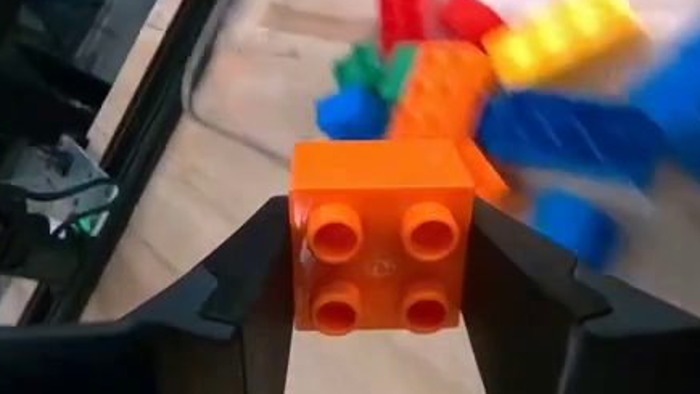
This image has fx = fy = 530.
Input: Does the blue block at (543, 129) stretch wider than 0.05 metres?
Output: no
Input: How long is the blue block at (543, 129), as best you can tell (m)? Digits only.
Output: 0.077
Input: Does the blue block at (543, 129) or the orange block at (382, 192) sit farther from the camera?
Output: blue block
